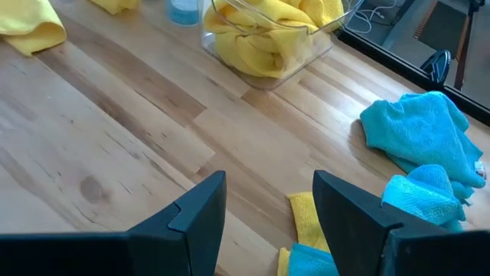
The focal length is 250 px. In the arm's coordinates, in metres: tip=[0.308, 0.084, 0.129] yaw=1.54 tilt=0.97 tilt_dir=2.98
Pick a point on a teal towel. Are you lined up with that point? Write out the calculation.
Teal towel: pixel (416, 126)
Where the gripper would land if lowered straight down: (230, 246)
Offset right in the picture ≈ 0.240 m
Offset up in the picture ≈ 0.156 m
Picture right, in the arm's axes = (cos(yaw), sin(yaw)) = (cos(1.54), sin(1.54)) = (0.031, 1.000)
Picture up, in the arm's axes = (-sin(yaw), cos(yaw)) = (-1.000, 0.031)
Move = offset right × picture right + offset up × picture up = 0.240 × (0.031, 1.000) + 0.156 × (-1.000, 0.031) = (-0.149, 0.245) m
Target = tip + move = (0.308, 0.084) + (-0.149, 0.245) = (0.159, 0.329) m
Distance to move = √((-0.149)² + 0.245²) = 0.287 m
Lined up (within 0.02 m)? 0.287 ≥ 0.02, so no
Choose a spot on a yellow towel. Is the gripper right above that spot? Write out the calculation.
Yellow towel: pixel (31, 26)
Where the gripper would land if lowered straight down: (230, 246)
Offset right in the picture ≈ -0.264 m
Offset up in the picture ≈ 0.237 m
Picture right, in the arm's axes = (cos(yaw), sin(yaw)) = (cos(1.54), sin(1.54)) = (0.031, 1.000)
Picture up, in the arm's axes = (-sin(yaw), cos(yaw)) = (-1.000, 0.031)
Move = offset right × picture right + offset up × picture up = -0.264 × (0.031, 1.000) + 0.237 × (-1.000, 0.031) = (-0.245, -0.257) m
Target = tip + move = (0.308, 0.084) + (-0.245, -0.257) = (0.063, -0.173) m
Distance to move = √((-0.245)² + (-0.257)²) = 0.355 m
Lined up (within 0.02 m)? 0.355 ≥ 0.02, so no
